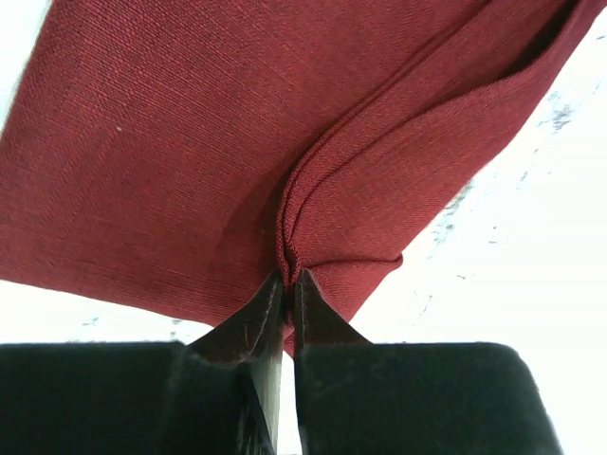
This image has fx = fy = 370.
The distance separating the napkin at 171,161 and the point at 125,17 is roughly 1.8in.
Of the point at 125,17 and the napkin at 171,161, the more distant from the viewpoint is the napkin at 171,161.
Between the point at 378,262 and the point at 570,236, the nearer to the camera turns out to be the point at 378,262.
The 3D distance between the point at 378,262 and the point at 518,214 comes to 5.0in.
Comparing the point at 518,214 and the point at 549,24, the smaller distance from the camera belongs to the point at 549,24.
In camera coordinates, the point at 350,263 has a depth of 7.1in.
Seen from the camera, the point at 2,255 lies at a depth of 5.0in.
